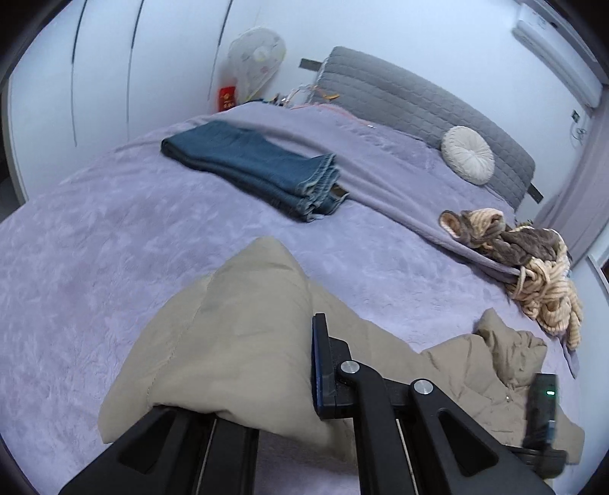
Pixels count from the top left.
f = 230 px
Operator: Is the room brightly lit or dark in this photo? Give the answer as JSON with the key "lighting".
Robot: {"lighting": "brightly lit"}
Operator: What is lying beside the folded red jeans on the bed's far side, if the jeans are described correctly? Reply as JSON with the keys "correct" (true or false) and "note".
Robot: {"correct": false, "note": "The folded jeans on the bed are blue, not red."}
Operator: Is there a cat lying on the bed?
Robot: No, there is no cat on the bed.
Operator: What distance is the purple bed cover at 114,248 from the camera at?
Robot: 0.25 m
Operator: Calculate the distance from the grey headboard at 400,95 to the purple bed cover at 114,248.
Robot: 1.57 m
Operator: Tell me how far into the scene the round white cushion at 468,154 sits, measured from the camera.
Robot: 1.00 m
